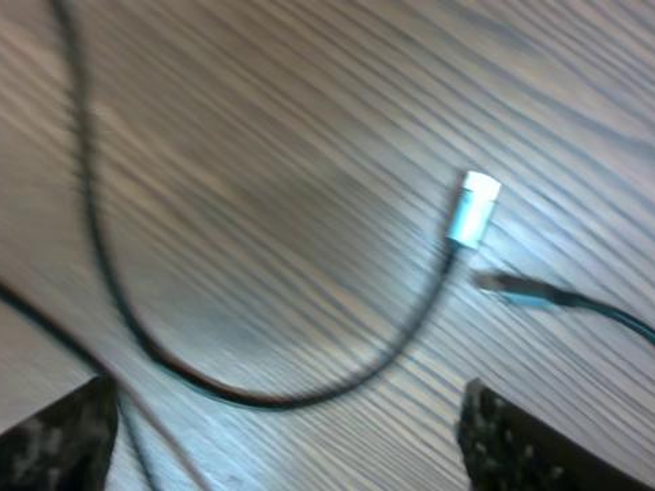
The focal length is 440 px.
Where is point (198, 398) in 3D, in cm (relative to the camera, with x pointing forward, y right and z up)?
(20.4, -6.1, -7.2)

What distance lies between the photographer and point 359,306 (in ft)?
0.64

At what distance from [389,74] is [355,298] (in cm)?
9.4

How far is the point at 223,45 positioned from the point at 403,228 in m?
0.11

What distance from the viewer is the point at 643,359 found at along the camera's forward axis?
19.9cm

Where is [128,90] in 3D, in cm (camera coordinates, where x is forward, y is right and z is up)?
(18.1, -8.4, 6.5)

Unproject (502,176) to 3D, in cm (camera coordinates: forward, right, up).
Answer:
(18.7, 7.1, 2.8)

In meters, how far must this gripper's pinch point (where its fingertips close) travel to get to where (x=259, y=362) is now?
0.11

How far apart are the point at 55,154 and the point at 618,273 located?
24.6cm

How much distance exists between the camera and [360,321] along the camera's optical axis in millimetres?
197

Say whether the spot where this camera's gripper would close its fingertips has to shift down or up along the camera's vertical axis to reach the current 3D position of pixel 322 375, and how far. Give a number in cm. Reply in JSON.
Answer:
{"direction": "down", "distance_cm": 2.5}

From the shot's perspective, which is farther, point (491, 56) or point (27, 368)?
point (27, 368)

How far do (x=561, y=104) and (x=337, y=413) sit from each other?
0.530 ft

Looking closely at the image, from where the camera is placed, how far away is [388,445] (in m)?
0.21

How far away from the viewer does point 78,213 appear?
0.621 ft

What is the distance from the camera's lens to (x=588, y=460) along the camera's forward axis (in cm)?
6.5

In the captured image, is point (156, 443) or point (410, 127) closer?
point (410, 127)

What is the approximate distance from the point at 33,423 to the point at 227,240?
0.422ft

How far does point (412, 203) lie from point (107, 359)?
15.7 centimetres

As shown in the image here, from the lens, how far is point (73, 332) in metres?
0.20

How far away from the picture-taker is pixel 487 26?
17.7cm

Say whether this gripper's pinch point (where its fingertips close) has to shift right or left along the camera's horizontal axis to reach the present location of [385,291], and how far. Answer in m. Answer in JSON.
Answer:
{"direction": "right", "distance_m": 0.033}

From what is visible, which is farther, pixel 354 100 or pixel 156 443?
pixel 156 443

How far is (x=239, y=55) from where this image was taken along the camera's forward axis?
0.18 metres

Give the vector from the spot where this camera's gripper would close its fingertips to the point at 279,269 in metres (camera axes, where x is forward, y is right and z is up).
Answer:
(0.099, -0.013, 0.023)
